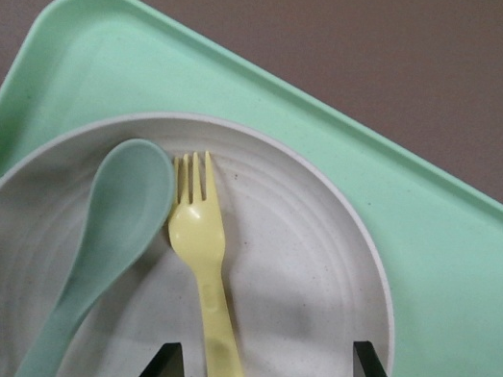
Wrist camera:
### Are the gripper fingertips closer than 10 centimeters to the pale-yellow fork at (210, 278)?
yes

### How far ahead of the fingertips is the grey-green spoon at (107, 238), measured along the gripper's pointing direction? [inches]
0.4 inches

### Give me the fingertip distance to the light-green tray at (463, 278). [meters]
0.107 meters

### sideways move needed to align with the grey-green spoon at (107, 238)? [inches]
2.8 inches to the left

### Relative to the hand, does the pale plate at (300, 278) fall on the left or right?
right

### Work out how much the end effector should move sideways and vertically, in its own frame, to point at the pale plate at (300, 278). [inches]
0.6 inches to the right, 1.1 inches up

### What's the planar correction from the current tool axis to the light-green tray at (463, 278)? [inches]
3.9 inches to the right, 1.0 inches up

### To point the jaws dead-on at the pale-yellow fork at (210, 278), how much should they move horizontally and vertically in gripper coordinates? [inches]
1.1 inches to the left, 1.2 inches up

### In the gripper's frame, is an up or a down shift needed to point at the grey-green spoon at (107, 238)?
up

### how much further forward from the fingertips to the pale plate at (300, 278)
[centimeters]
2.6 centimeters

